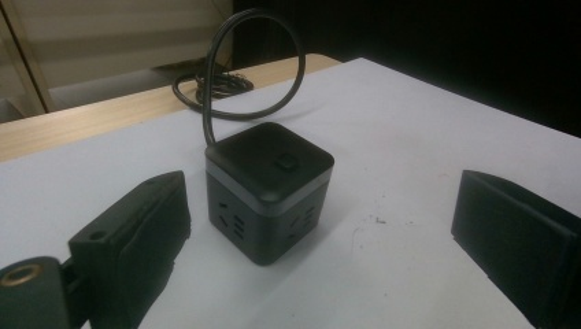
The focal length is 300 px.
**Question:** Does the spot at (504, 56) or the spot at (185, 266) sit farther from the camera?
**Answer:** the spot at (504, 56)

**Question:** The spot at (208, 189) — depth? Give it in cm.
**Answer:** 18 cm

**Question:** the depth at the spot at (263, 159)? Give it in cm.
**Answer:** 17 cm

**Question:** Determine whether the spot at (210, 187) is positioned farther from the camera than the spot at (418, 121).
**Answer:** no

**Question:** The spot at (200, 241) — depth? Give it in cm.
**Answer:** 19 cm

